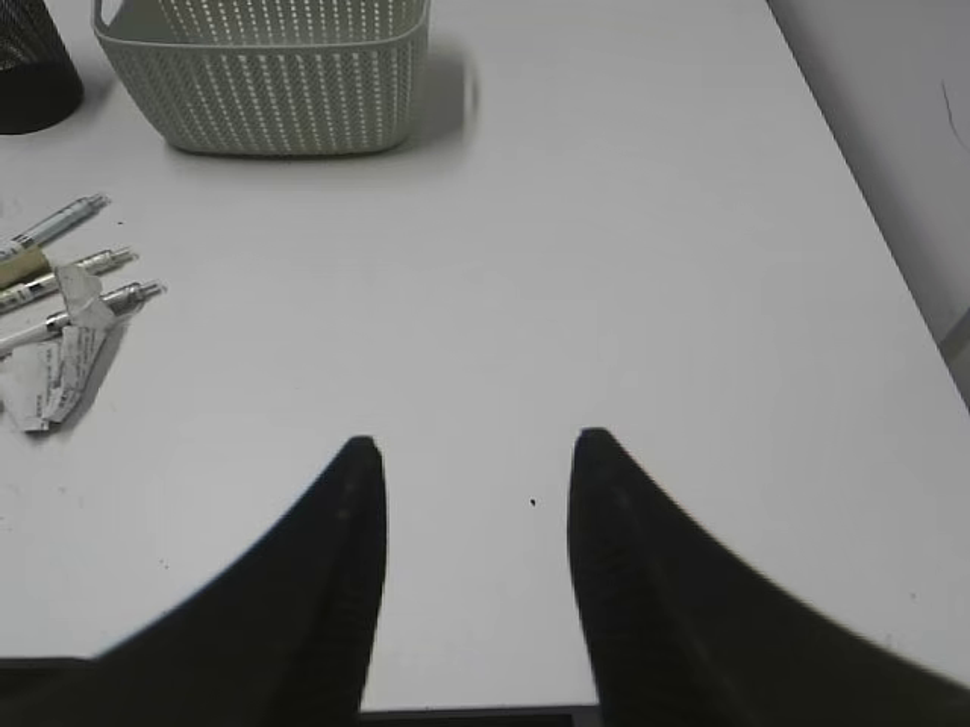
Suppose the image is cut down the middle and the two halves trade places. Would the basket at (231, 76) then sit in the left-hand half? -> no
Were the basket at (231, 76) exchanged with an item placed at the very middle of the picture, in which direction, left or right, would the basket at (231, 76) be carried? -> right
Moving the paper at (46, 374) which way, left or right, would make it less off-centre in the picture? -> right
